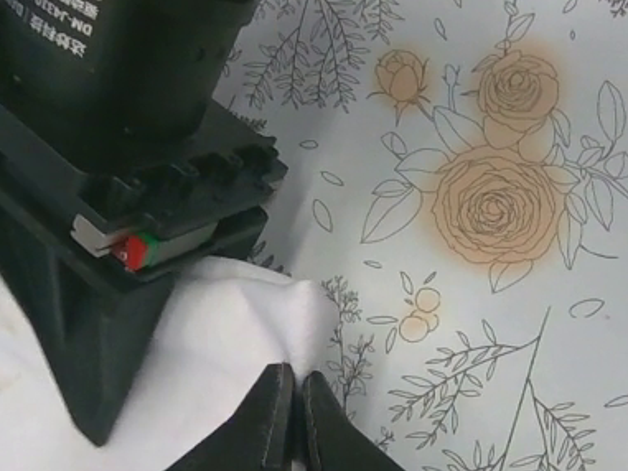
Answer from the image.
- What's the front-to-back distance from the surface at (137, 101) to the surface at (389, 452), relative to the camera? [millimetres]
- Just about 50 mm.
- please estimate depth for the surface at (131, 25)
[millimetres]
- 142 mm, roughly.
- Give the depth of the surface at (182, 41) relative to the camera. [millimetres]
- Roughly 150 mm from the viewpoint.
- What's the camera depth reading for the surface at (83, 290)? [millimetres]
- 177 mm.
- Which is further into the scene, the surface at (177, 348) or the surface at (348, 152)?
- The surface at (348, 152) is further away.
